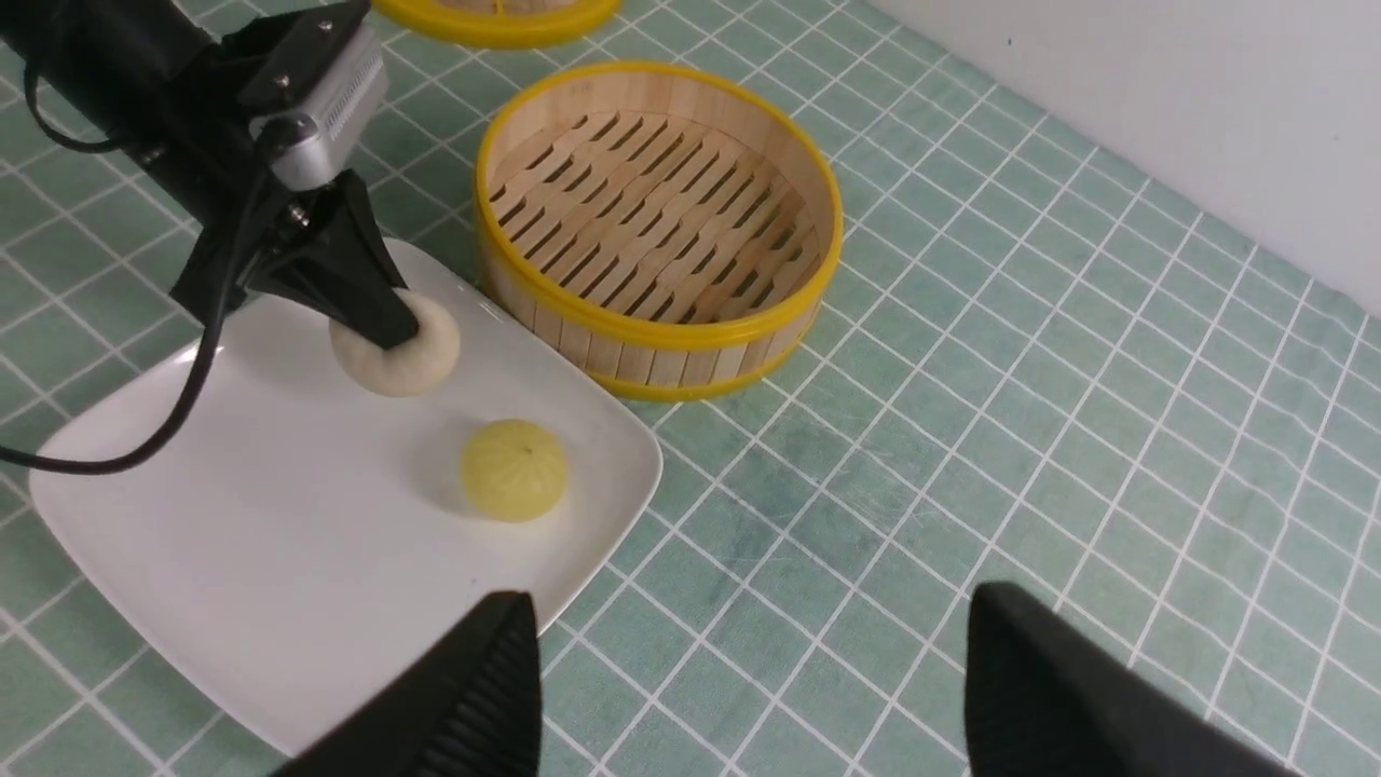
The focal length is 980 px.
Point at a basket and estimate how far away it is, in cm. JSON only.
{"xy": [659, 208], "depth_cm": 63.4}
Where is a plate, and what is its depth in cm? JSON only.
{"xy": [285, 548], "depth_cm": 48.3}
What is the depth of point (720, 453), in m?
0.571
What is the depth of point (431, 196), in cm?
63.2
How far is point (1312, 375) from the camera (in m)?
0.710
